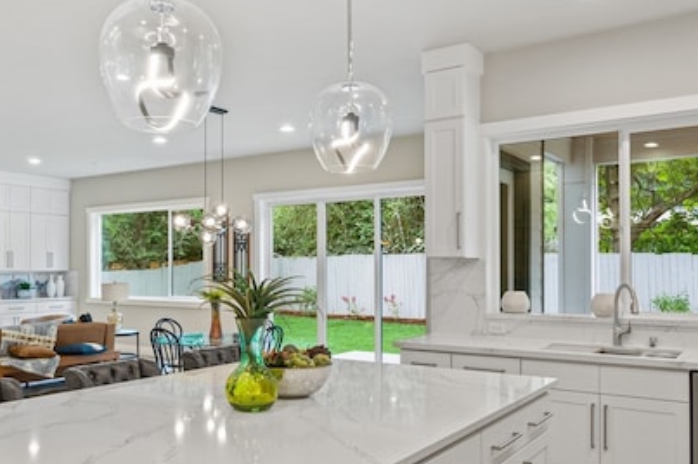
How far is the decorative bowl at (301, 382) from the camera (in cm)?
221.7
